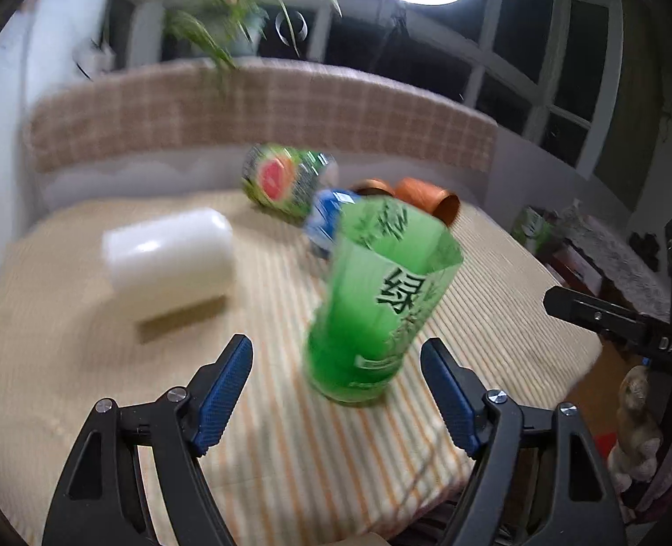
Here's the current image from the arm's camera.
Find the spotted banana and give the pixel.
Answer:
not visible
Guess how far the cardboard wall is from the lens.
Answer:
can't see any cardboard wall
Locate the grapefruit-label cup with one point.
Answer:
284,184
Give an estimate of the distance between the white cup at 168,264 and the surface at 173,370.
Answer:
7.5 cm
